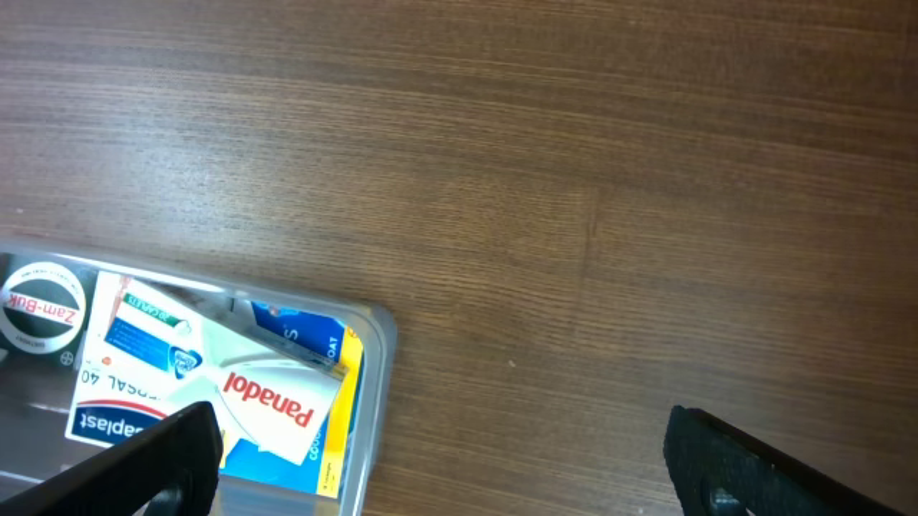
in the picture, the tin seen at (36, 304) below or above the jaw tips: above
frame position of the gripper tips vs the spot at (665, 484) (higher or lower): higher
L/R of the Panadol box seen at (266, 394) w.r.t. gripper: left
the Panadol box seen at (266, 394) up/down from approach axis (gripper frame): down by 9.2cm
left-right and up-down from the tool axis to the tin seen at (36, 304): left by 25.4cm / down by 7.1cm
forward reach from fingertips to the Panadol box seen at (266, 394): 11.4cm
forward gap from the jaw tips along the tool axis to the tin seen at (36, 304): 16.7cm
